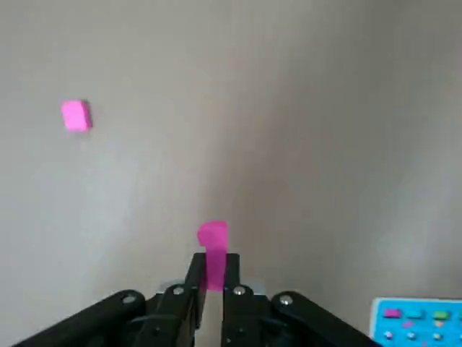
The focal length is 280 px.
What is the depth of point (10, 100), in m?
0.327
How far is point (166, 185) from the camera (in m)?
0.347
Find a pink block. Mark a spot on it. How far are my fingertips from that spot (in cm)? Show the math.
Where the fingertips would meet: at (217, 268), depth ≈ 15.6 cm
Pink block: at (76, 113), depth ≈ 32.1 cm
Ahead = object depth − fingertip depth = 32.1 − 15.6 = 16.5 cm
Right of the fingertips ≈ -17.2 cm
Down from the fingertips ≈ -12.4 cm
Distance = √(ahead² + right² + down²) = √(16.5² + (-17.2)² + (-12.4)²) = 26.9 cm
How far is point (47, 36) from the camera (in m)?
0.321
